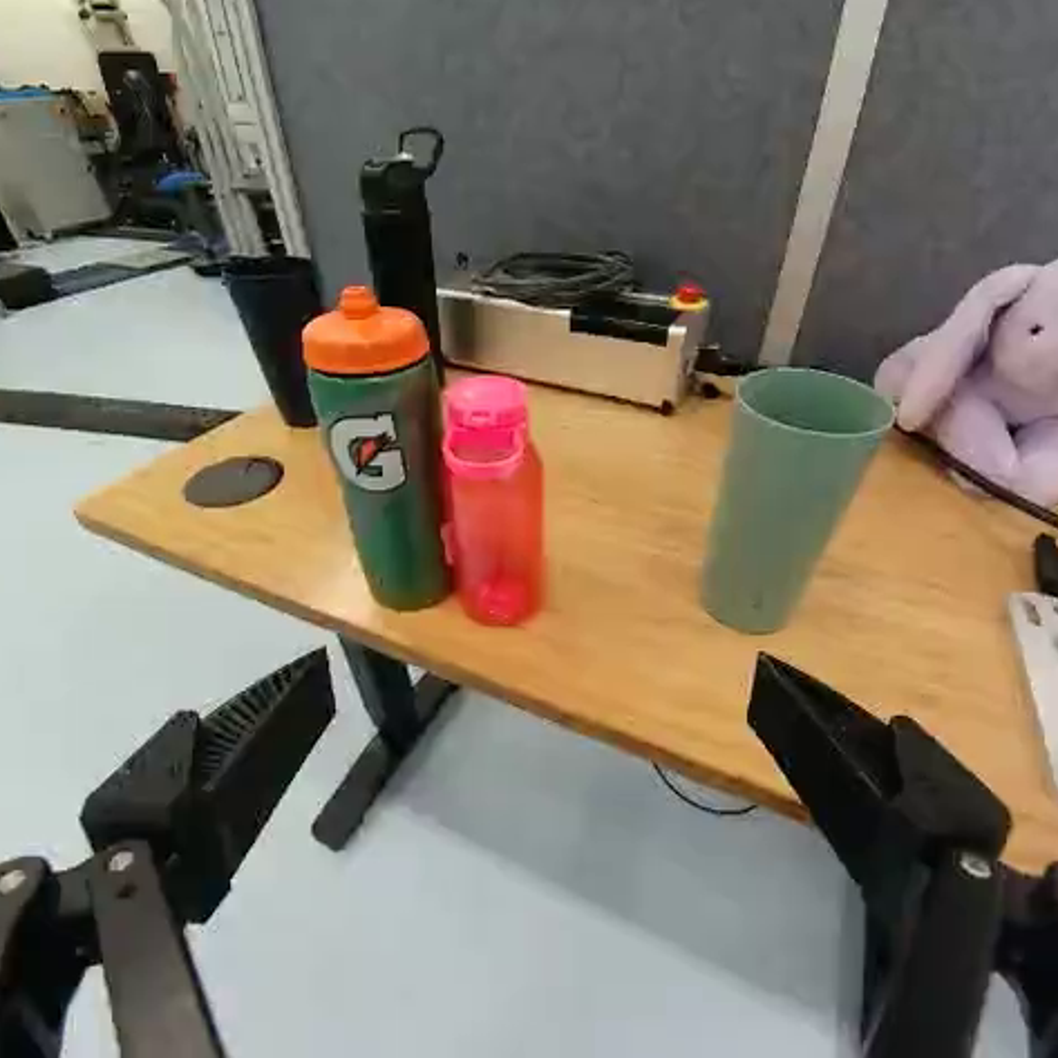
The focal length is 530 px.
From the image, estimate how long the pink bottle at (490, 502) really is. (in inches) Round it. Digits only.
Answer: 6
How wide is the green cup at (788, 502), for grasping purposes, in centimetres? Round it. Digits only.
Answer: 7
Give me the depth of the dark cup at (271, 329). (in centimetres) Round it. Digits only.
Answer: 49
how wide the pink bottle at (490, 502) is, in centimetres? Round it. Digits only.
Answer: 6
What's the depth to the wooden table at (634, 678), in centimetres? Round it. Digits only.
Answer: 34
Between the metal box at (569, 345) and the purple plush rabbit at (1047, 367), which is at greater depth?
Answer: metal box
